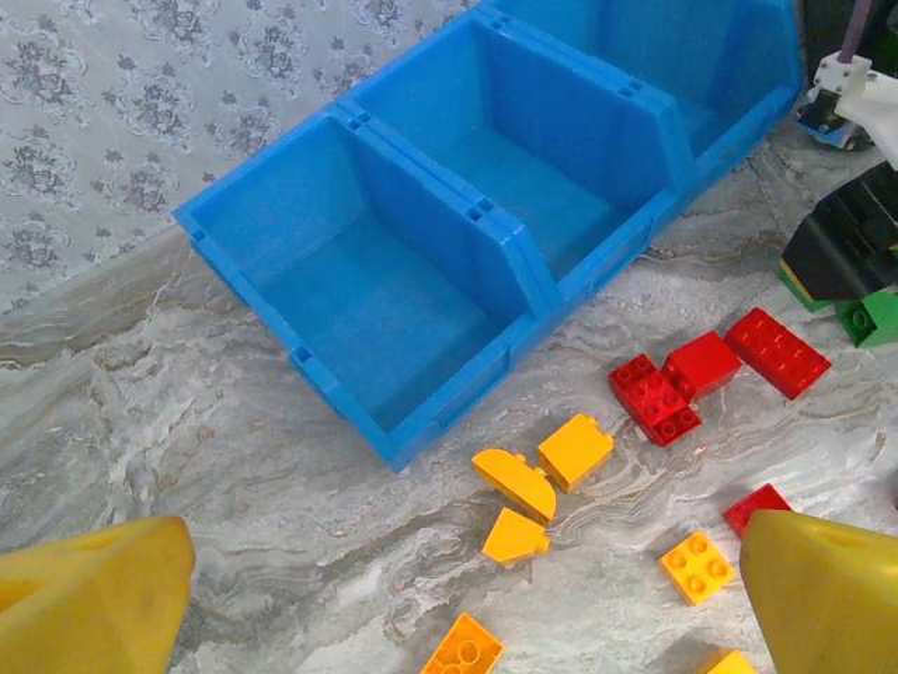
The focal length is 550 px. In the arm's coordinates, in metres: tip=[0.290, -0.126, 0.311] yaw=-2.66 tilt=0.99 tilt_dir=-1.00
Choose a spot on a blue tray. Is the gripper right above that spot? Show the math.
Blue tray: at (423, 230)
Going straight down, the gripper lands at: (529, 631)
Offset right in the picture ≈ -0.064 m
Offset up in the picture ≈ 0.282 m
Picture right, in the arm's axes = (cos(yaw), sin(yaw)) = (cos(-2.66), sin(-2.66)) = (-0.886, -0.463)
Picture up, in the arm's axes = (-sin(yaw), cos(yaw)) = (0.463, -0.886)
Move = offset right · picture right + offset up · picture up = -0.064 · (-0.886, -0.463) + 0.282 · (0.463, -0.886) = (0.187, -0.220) m
New position = tip + move = (0.290, -0.126) + (0.187, -0.220) = (0.477, -0.346) m
Distance to move = √(0.187² + (-0.220)²) = 0.289 m
Lined up (within 0.02 m)? 0.289 ≥ 0.02, so no
